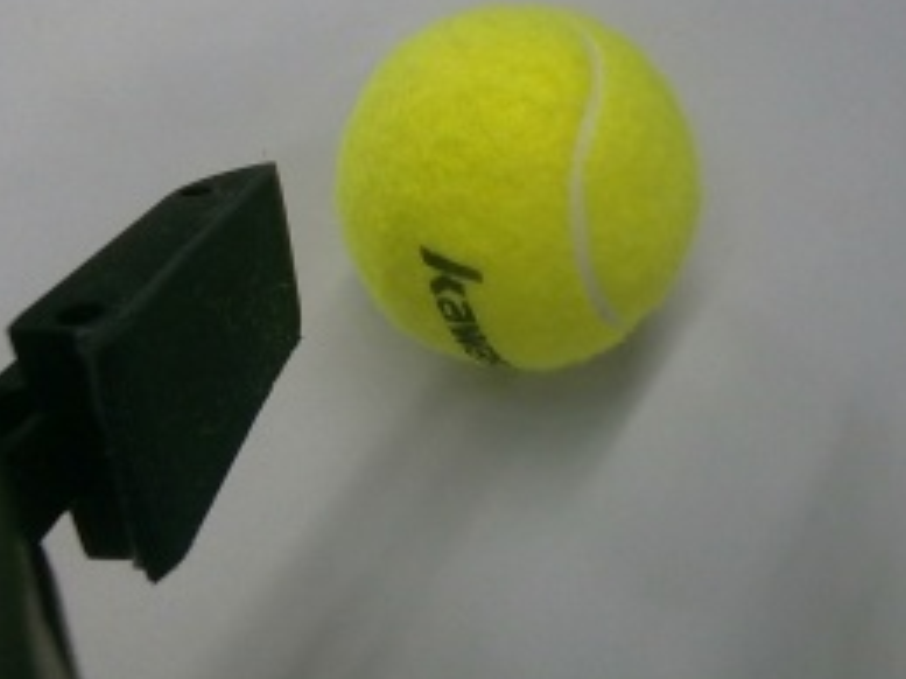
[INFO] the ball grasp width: 60 mm.
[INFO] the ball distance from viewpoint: 110 mm.
